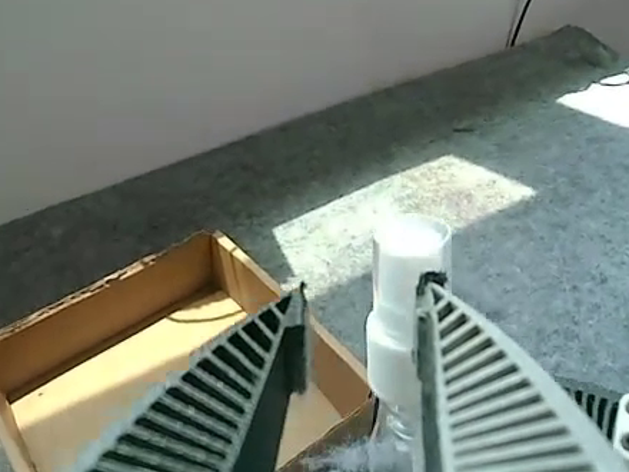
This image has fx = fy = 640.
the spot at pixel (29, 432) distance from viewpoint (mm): 348
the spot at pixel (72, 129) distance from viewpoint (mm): 467
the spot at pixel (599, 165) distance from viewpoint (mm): 522
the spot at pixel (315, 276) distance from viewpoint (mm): 430
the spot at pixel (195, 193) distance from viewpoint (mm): 498
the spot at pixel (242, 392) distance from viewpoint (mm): 105
